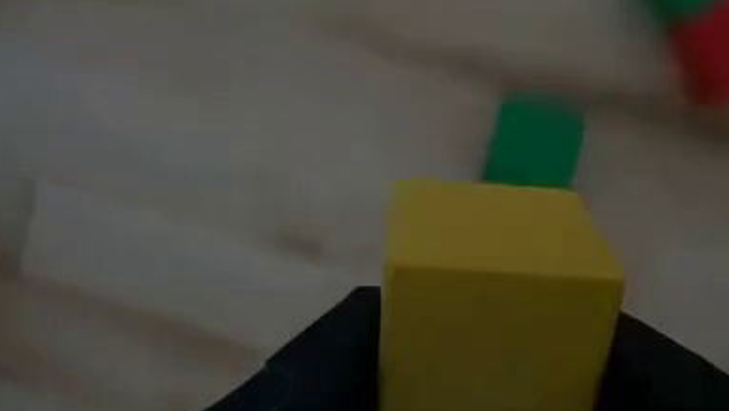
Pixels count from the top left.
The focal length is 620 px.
**Is the point at column 186, row 216 or is the point at column 703, row 133 the farther one from the camera?**
The point at column 186, row 216.

**Range to the point at column 481, row 36? In cm, please. Roughly is fine.**
23 centimetres.

**Which is closer: the point at column 476, row 188, the point at column 692, row 224?**
The point at column 476, row 188.

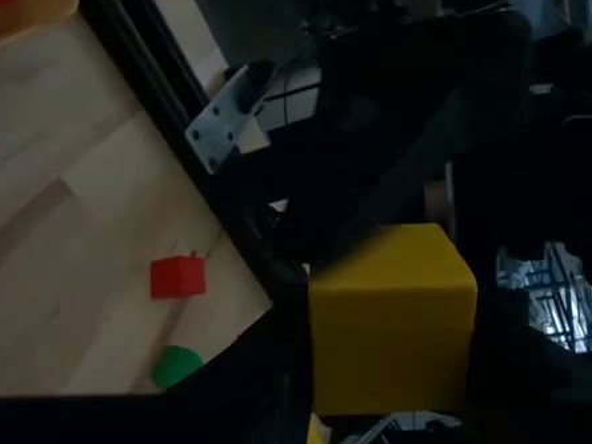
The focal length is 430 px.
**Is the point at column 455, row 407 or is the point at column 115, row 172 the farther one from the camera?**
The point at column 115, row 172.

**Range to the point at column 440, row 168? In cm, please. Roughly is fine.**
10 centimetres.

**Which is closer: the point at column 195, row 134, the point at column 418, row 282?**
The point at column 418, row 282.

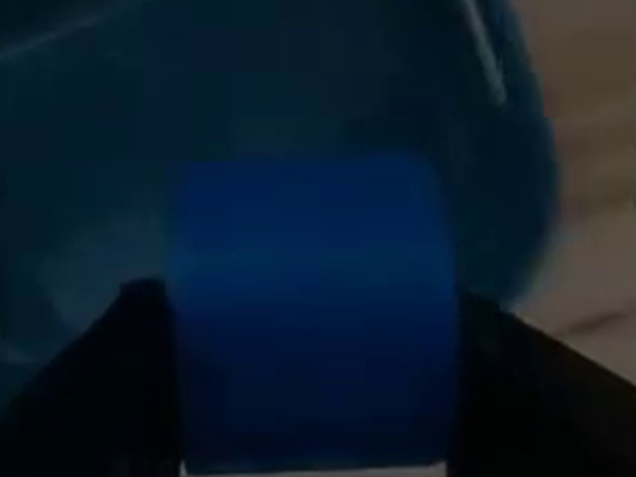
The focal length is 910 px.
**Is the point at column 380, row 90 or is the point at column 405, row 386 the farther one from the camera?**
The point at column 380, row 90.

**Range to the point at column 531, row 305? In cm, please. Roughly is fine.**
21 centimetres.

**Which is closer: the point at column 467, row 347, the point at column 601, row 171?**
The point at column 467, row 347.

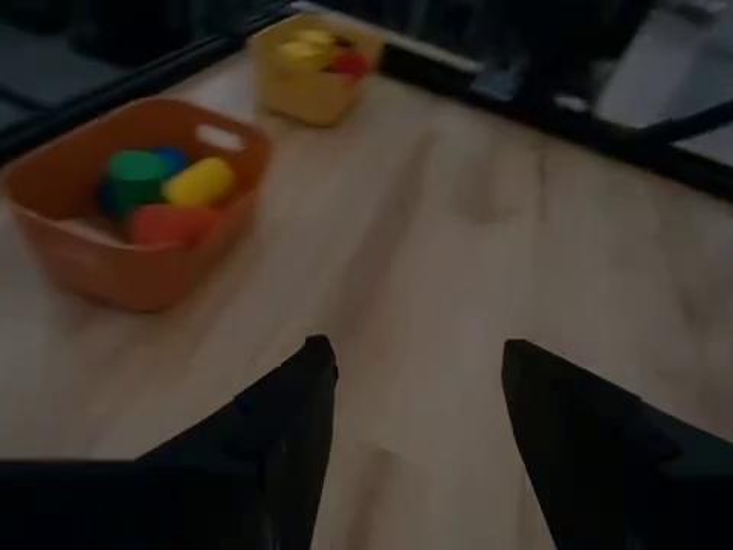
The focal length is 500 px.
**Is the point at column 524, row 110 or is the point at column 142, row 344 the farther one from the camera?**
The point at column 524, row 110.

**Range to the point at column 361, row 265? In cm, please. Roughly is fine.**
36 centimetres.

**Which is closer: the point at column 642, row 187, the point at column 353, row 213?**
The point at column 353, row 213.

